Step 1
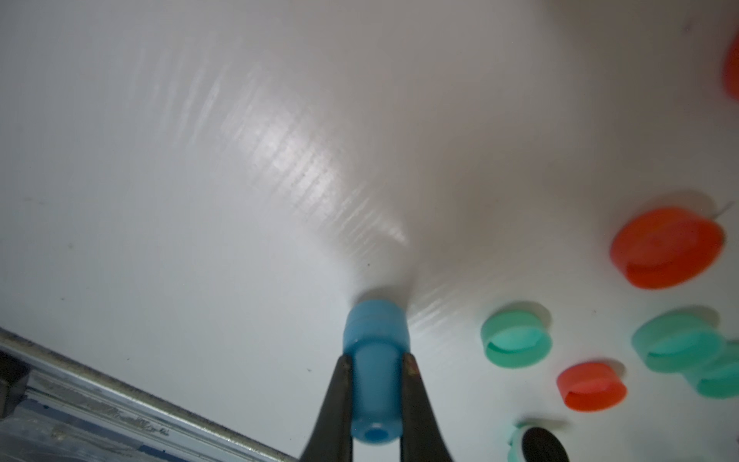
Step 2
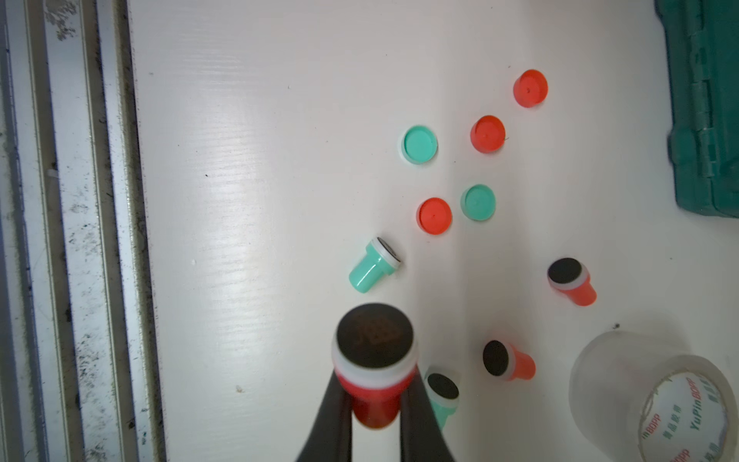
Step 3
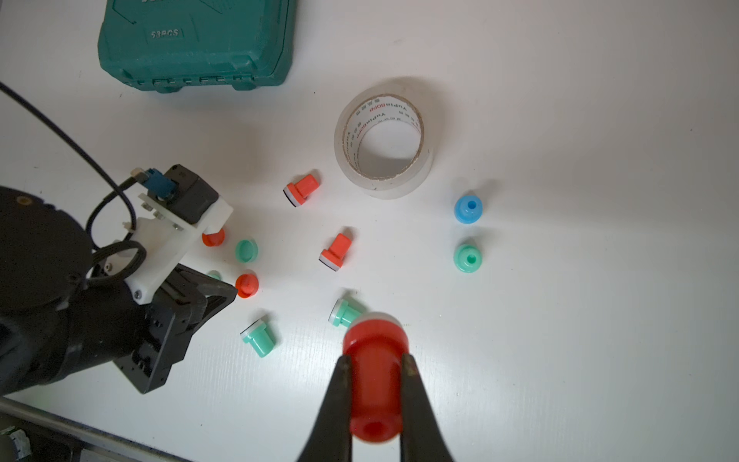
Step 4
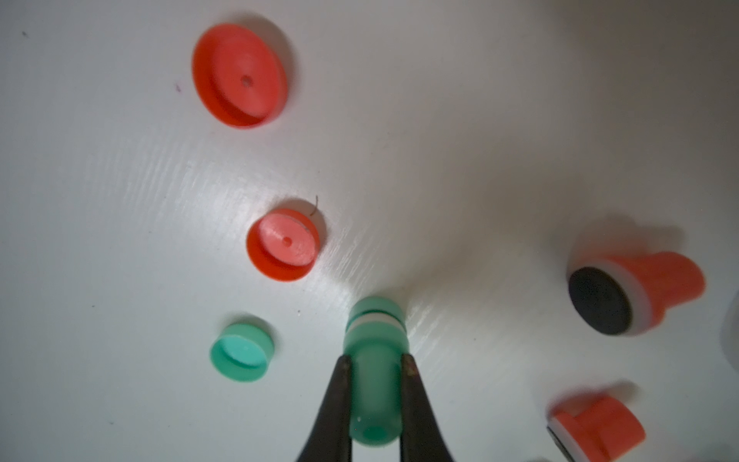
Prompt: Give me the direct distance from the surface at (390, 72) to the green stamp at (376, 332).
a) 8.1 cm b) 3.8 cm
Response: a

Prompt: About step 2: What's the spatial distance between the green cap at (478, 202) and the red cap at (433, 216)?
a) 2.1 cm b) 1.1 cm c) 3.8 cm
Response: c

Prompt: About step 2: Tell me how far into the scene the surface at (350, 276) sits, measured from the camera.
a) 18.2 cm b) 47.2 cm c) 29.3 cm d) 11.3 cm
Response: a

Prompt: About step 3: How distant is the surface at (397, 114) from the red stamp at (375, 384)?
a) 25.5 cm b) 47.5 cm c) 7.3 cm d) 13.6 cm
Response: a

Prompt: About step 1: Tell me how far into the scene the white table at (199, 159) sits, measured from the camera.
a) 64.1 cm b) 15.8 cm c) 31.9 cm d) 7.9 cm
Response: d

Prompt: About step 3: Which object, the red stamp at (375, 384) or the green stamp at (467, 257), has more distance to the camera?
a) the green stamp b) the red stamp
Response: a

